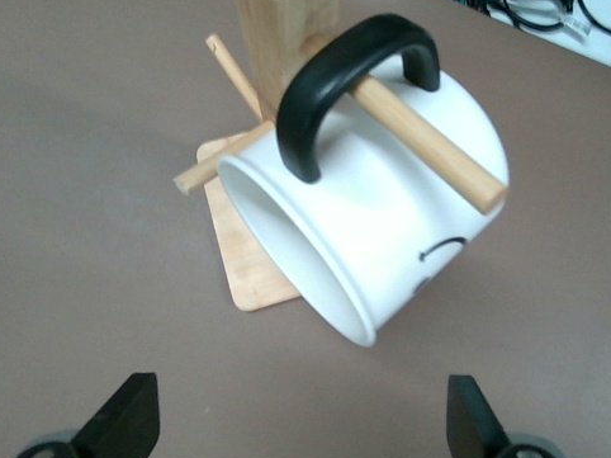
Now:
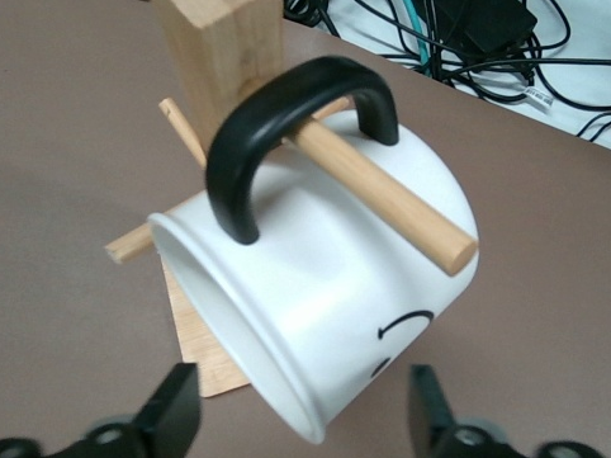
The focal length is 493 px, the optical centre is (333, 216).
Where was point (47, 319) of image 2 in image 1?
[104, 238]
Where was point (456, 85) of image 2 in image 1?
[492, 13]
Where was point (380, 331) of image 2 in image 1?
[422, 255]
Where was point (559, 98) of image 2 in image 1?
[598, 27]
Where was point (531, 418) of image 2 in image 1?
[544, 336]
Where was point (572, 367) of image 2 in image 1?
[586, 292]
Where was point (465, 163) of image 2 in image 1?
[497, 94]
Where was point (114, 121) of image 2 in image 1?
[153, 50]
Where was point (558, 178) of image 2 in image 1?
[589, 111]
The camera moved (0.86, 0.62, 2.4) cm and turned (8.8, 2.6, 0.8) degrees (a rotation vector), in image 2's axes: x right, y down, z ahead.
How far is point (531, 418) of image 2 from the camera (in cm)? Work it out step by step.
In image 1: (544, 336)
Lens distortion: small
Corrected for the turn = (544, 336) rotated by (-8.8, -2.6, -0.8) degrees = (530, 414)
Disparity in y = 414 - 418 = -4 px, too small to triangulate
Depth by eye ≈ 41.3 cm
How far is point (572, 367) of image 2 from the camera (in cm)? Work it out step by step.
In image 1: (586, 292)
Lens distortion: small
Corrected for the turn = (586, 292) rotated by (-8.8, -2.6, -0.8) degrees = (568, 366)
Disparity in x = 568 - 572 = -4 px, too small to triangulate
Depth by eye ≈ 43.1 cm
